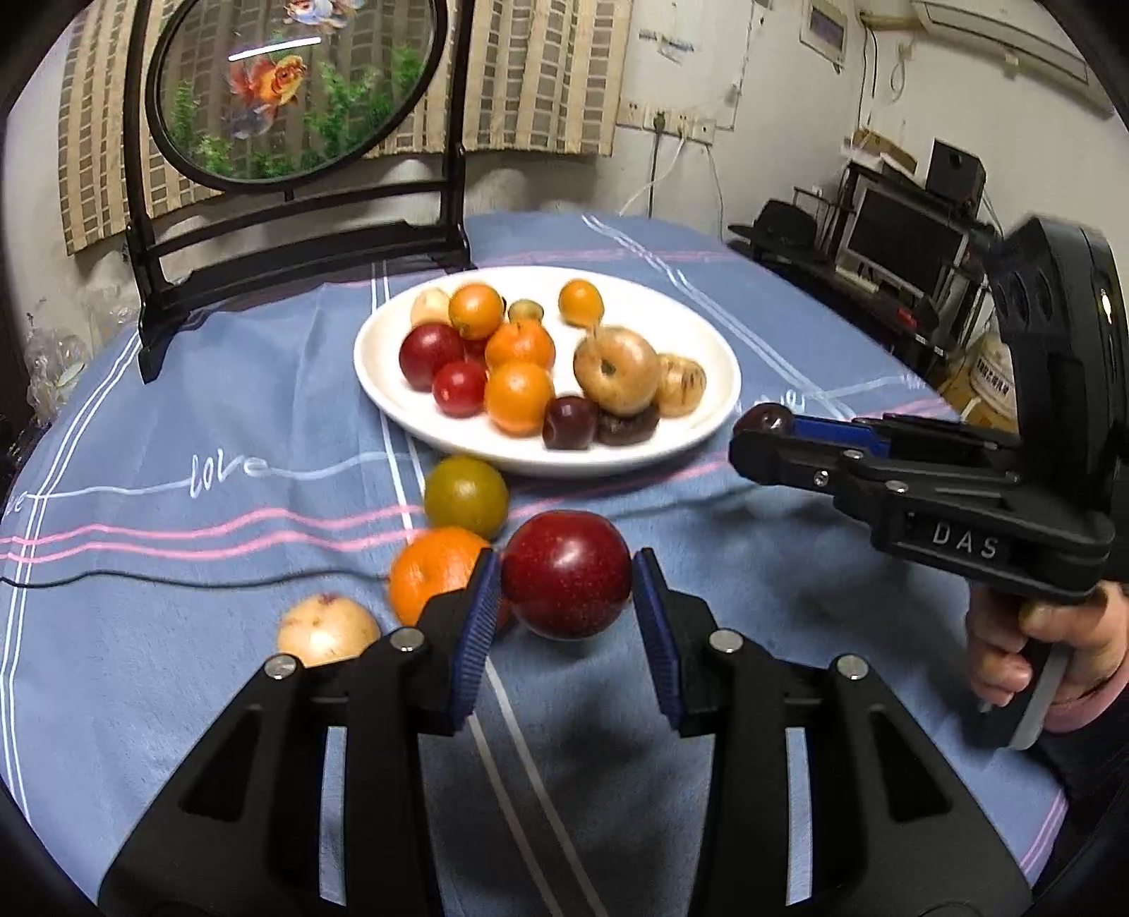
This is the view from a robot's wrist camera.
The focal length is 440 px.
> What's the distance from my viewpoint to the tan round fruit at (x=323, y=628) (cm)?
12.4 centimetres.
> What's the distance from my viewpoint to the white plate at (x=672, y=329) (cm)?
33.1 centimetres.
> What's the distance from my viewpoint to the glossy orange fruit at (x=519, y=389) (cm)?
21.8 centimetres.
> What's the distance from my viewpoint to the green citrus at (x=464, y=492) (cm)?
17.4 centimetres.
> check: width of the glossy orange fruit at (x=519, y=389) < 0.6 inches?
No.
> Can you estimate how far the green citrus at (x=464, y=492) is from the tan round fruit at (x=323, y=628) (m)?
0.080 metres.
